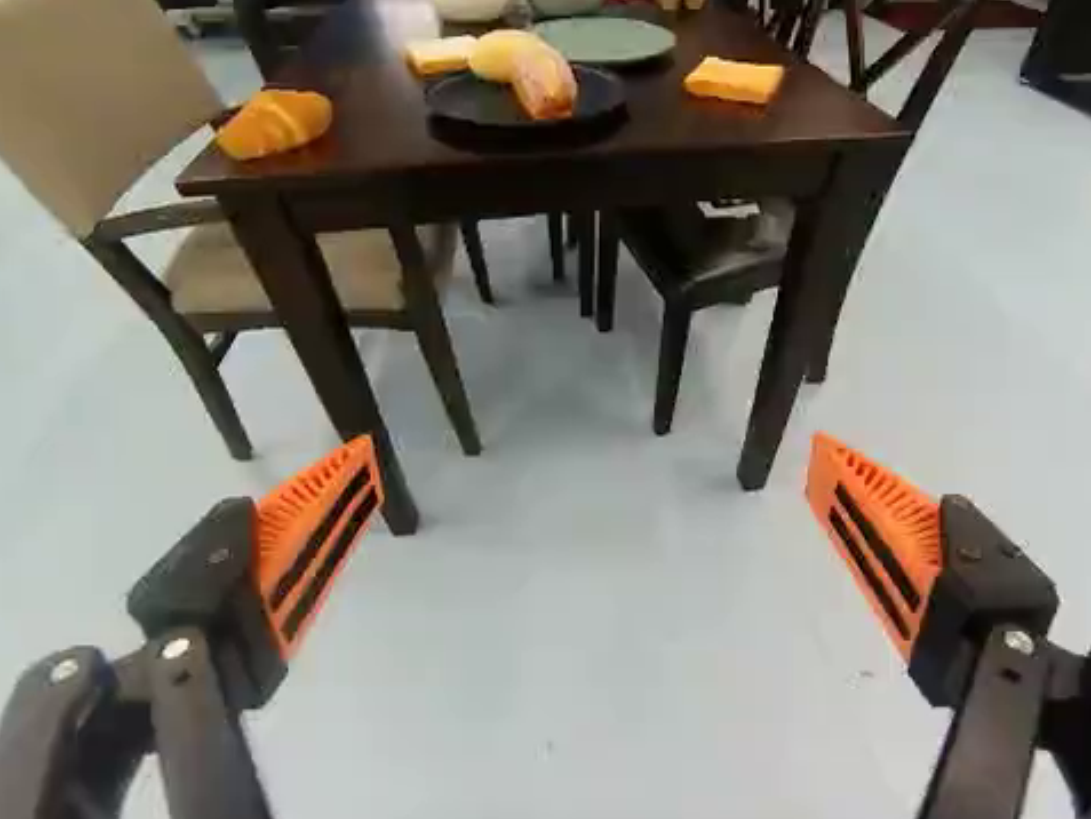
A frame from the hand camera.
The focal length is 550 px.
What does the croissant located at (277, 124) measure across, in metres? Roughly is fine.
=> 0.07 metres
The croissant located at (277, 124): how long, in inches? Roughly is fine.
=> 5 inches
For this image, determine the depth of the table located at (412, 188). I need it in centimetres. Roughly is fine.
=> 59 centimetres
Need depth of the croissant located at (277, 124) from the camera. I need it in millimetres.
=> 570 millimetres
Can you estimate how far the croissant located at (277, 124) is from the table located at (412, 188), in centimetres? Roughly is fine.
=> 15 centimetres
